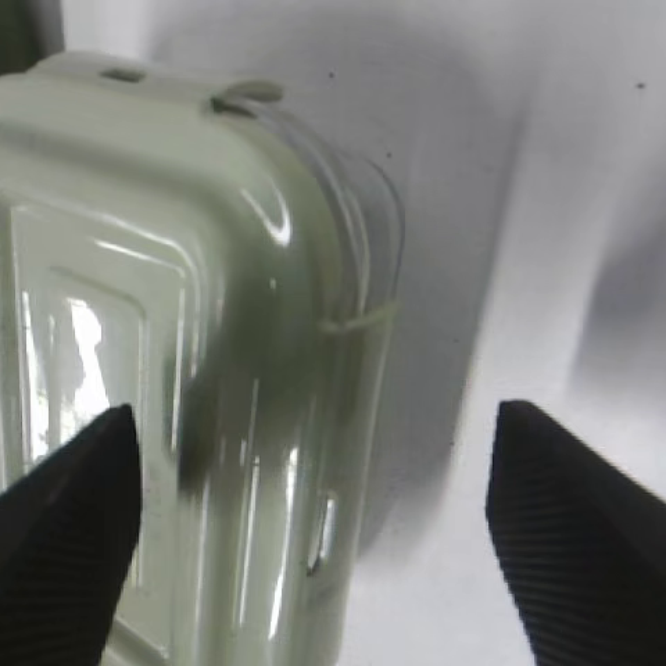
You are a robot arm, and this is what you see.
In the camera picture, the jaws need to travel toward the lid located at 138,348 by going up.
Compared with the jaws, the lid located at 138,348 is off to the left.
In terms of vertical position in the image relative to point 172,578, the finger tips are further up.
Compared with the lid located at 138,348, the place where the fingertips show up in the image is lower.
